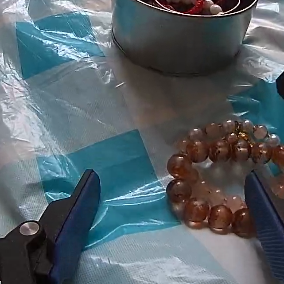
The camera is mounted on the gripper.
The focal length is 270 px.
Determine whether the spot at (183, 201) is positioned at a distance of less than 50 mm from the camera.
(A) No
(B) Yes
A

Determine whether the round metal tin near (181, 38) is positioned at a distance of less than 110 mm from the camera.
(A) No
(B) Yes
A

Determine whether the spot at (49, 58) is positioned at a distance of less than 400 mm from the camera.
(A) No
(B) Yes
B

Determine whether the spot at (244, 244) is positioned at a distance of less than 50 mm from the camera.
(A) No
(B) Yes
A

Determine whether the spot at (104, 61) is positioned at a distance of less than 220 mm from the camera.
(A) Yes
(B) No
A

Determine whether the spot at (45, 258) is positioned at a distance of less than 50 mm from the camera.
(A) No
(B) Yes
A

